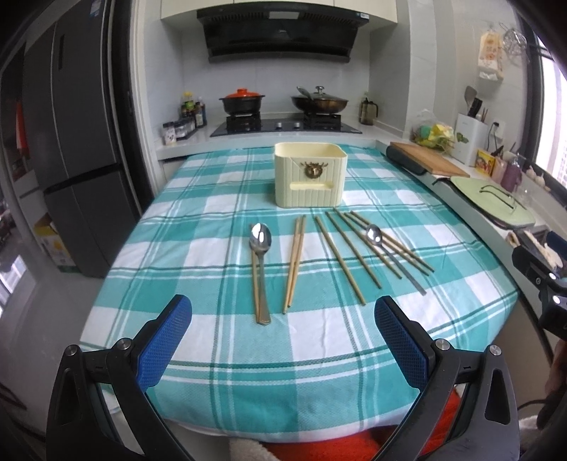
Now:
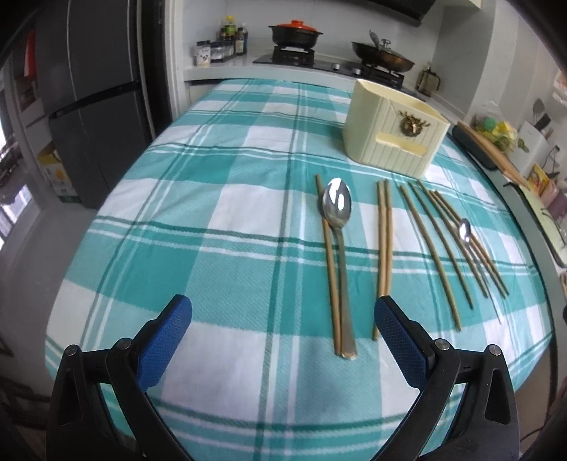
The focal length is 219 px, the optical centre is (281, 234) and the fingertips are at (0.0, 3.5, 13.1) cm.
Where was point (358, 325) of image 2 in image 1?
[272, 306]
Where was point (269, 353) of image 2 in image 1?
[218, 325]
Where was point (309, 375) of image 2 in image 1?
[241, 335]
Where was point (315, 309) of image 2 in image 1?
[244, 300]
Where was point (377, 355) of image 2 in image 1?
[287, 323]
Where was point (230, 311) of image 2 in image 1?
[196, 306]
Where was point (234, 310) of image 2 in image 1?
[199, 305]
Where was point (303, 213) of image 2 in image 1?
[239, 249]
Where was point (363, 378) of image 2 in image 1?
[276, 337]
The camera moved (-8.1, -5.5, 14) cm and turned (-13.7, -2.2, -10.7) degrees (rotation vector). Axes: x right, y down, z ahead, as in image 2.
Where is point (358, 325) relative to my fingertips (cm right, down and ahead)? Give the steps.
Same point in image 1: (272, 306)
Lens distortion: too large to triangulate
Depth by eye: about 17.4 cm
Right of the camera: about 6.8 cm
Down from the camera: about 8.0 cm
Offset = (right, down, depth) - fingertips = (6.8, 8.0, 17.4) - (0.0, 3.5, 13.1) = (6.8, 4.5, 4.3) cm
Would closing now pinch that exact spot? no
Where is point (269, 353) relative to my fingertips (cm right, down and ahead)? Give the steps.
Same point in image 1: (218, 325)
Lens distortion: large, but it has little effect on this depth
With the camera's turn undone = (218, 325) rotated by (13.7, 2.2, 10.7) degrees = (220, 257)
Shift in y = 257 - 353 = -96 px
Pixels from centre = 257 - 234 = 23 px
Depth = (focal length * move down - pixels from centre * move ahead) / shift = (219 * (-5.5) - 23 * 14) / (-96) = (-1204.5 - 322) / (-96) = -1526.5 / (-96) = 15.9 cm
Right of the camera: about -1.0 cm
Down from the camera: about 9.6 cm
Offset = (right, down, depth) - fingertips = (-1.0, 9.6, 15.9) - (0.0, 3.5, 13.1) = (-1.0, 6.1, 2.8) cm
Would closing now pinch that exact spot? no
